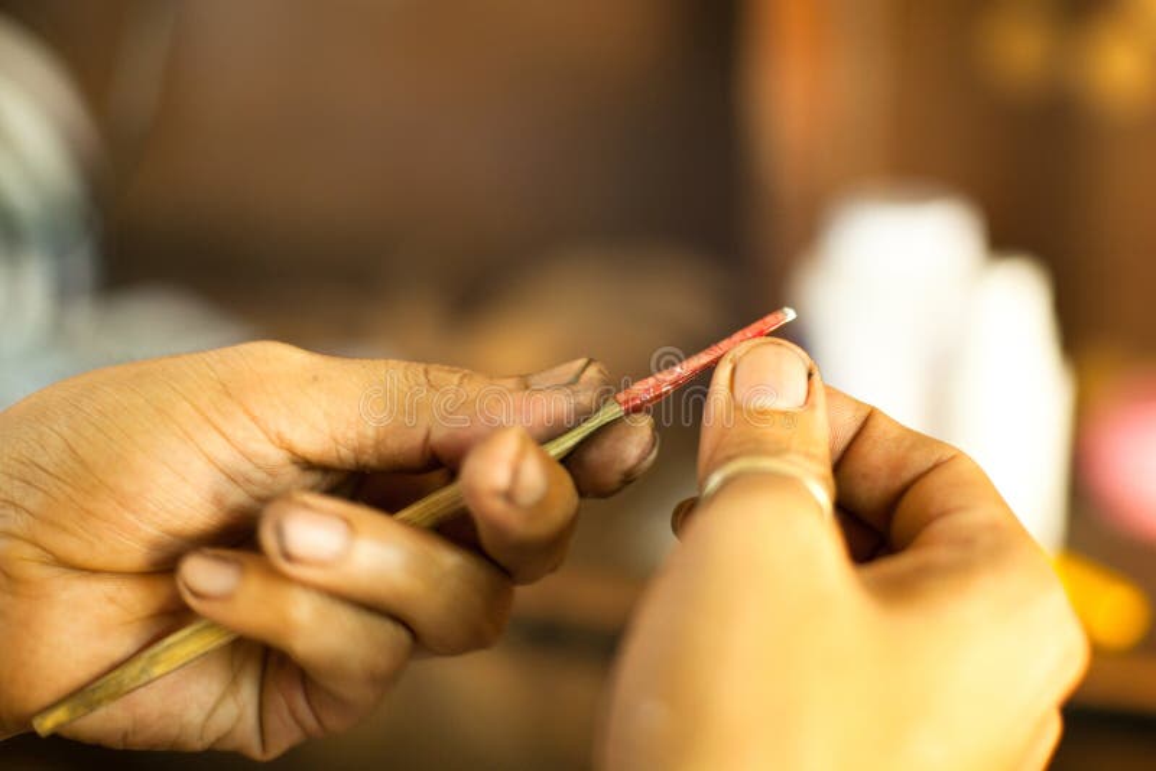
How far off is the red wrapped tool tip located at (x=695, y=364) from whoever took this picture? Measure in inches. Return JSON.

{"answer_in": 11}

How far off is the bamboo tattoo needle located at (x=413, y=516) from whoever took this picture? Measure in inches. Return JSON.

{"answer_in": 11}

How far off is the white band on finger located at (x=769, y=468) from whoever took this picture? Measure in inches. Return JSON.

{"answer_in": 10}

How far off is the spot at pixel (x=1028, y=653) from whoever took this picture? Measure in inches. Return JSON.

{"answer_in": 9}

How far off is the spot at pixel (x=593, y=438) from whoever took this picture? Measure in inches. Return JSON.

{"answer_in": 11}

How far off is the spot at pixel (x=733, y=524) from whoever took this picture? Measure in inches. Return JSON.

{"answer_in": 9}

